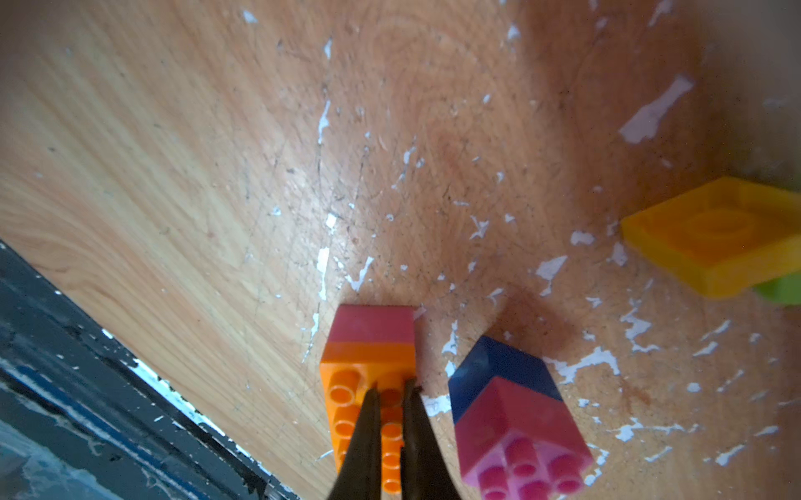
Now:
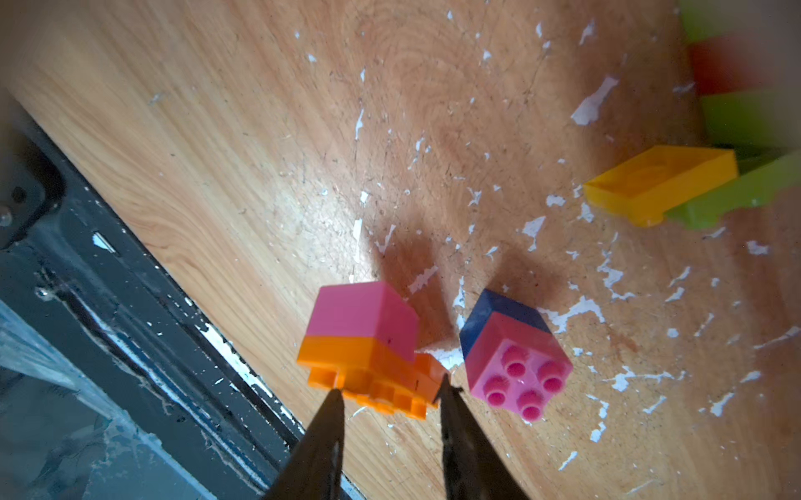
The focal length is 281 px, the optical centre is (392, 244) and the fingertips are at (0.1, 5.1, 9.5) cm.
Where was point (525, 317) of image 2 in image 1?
[532, 380]
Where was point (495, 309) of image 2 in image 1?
[497, 370]
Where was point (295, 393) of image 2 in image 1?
[252, 435]
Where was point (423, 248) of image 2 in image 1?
[408, 286]
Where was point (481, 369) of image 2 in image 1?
[478, 454]
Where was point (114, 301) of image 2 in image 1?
[8, 329]
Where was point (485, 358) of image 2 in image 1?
[484, 440]
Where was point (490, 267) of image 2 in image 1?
[491, 311]
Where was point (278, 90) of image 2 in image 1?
[201, 64]
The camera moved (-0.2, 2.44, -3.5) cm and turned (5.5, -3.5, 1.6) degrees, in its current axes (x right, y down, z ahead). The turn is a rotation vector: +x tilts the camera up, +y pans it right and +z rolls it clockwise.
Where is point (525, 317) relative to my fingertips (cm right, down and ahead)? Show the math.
Match in image 1: (532, 380)
Lens distortion: small
Without the rotation = (532, 380) rotated by (-5.5, 3.5, -1.6) degrees = (567, 416)
Disparity in y = 416 - 317 = 99 px
Pixels from centre = 416 - 244 = 172 px
Depth = (focal length · move down - pixels from centre · move ahead) / disparity = (281 · 2.44 - 172 · (-3.5)) / 99 = (685.64 - (-602)) / 99 = 1287.64 / 99 = 13.0 cm
Right of the camera ≈ 6.2 cm
Down from the camera ≈ 3.1 cm
From the fingertips = (right, down, depth) - fingertips = (6.2, 3.1, 13.0) - (0.1, 5.1, 9.5) = (6.1, -2.0, 3.5) cm
Between the fingers? no
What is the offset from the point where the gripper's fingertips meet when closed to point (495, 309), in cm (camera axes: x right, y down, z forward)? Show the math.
Match in image 1: (497, 370)
Lens distortion: small
Without the rotation = (497, 370) rotated by (-5.5, 3.5, -1.6) degrees = (527, 404)
Disparity in y = 404 - 309 = 95 px
Pixels from centre = 404 - 244 = 160 px
Depth = (focal length · move down - pixels from centre · move ahead) / disparity = (281 · 2.44 - 160 · (-3.5)) / 95 = (685.64 - (-560)) / 95 = 1245.64 / 95 = 13.1 cm
Right of the camera ≈ 4.8 cm
Down from the camera ≈ 2.9 cm
From the fingertips = (right, down, depth) - fingertips = (4.8, 2.9, 13.1) - (0.1, 5.1, 9.5) = (4.7, -2.2, 3.6) cm
Between the fingers? no
